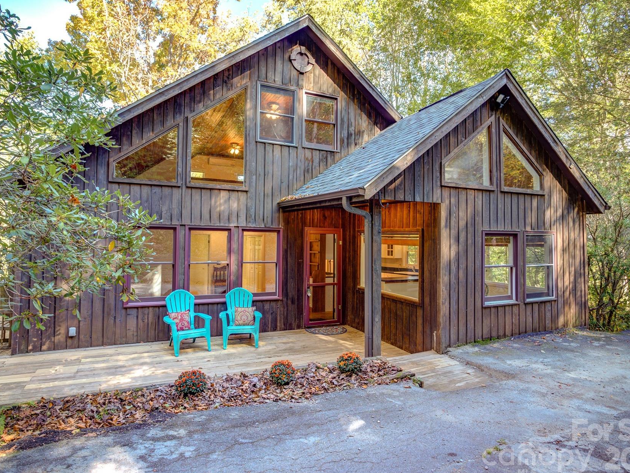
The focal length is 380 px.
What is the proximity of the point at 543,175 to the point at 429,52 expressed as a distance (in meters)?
11.4

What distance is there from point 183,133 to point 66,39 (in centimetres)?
1240

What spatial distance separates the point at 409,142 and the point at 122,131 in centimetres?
479

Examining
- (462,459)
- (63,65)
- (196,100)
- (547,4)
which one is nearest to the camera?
(462,459)

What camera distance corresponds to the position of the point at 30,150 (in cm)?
274

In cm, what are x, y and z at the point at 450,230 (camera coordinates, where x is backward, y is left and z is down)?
(-621, -220, -11)

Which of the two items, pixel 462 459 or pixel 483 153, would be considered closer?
pixel 462 459

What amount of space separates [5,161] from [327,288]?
6487 millimetres

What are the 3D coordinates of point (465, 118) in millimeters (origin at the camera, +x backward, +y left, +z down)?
(-6421, -2539, -1989)

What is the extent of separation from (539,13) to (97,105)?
1564 centimetres

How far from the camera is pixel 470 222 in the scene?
646 centimetres

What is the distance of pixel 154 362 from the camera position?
558 centimetres

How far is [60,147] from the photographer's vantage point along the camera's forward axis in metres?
5.37

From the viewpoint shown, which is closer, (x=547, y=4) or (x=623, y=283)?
(x=623, y=283)

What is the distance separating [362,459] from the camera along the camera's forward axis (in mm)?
3157

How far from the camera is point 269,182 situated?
759 centimetres

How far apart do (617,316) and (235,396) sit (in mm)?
8601

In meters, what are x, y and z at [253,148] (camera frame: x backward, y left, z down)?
(-7.46, 1.21, -1.74)

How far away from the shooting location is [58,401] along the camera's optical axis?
4125 mm

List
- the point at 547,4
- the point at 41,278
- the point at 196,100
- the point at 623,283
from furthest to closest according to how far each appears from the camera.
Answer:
1. the point at 547,4
2. the point at 623,283
3. the point at 196,100
4. the point at 41,278

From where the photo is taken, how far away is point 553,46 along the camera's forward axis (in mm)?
13196

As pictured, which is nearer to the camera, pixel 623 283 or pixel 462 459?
pixel 462 459

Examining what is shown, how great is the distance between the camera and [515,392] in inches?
181
